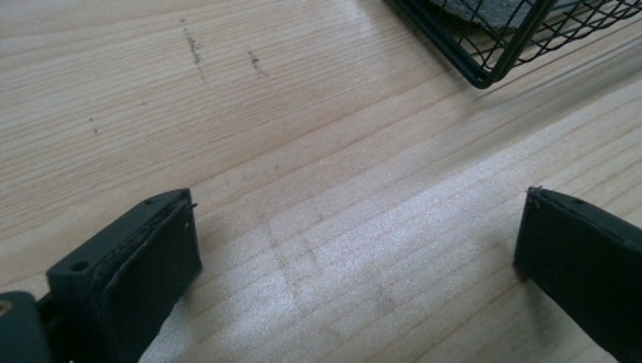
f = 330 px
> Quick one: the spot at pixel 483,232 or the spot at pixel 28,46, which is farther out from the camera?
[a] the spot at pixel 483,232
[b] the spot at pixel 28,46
b
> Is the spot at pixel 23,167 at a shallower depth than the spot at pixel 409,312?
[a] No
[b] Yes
a
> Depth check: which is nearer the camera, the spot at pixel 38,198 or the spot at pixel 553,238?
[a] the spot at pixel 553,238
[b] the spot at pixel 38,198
a
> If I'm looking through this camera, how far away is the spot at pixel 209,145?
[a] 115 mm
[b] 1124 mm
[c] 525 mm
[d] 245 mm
a
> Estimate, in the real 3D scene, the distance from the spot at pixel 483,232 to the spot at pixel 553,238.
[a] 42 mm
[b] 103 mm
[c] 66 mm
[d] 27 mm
d
